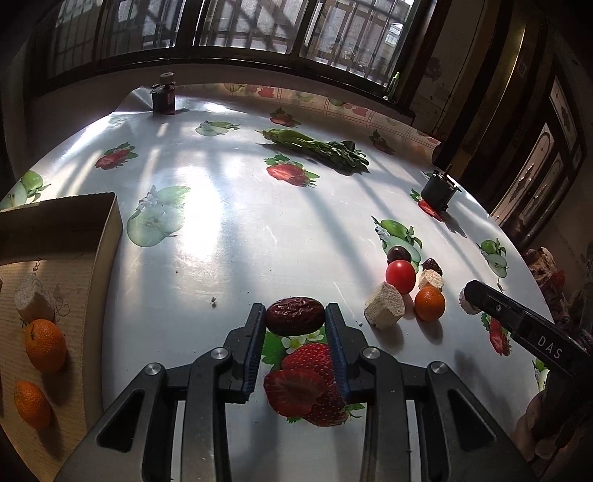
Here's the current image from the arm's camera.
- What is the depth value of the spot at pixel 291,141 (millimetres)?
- roughly 340 millimetres
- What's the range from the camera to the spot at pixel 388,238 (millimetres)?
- roughly 253 millimetres
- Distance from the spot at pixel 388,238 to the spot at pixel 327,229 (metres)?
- roughly 0.080 metres
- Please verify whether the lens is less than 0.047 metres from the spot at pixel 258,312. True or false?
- false
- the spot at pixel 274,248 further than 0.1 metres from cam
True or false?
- true
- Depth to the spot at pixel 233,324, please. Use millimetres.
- roughly 141 millimetres
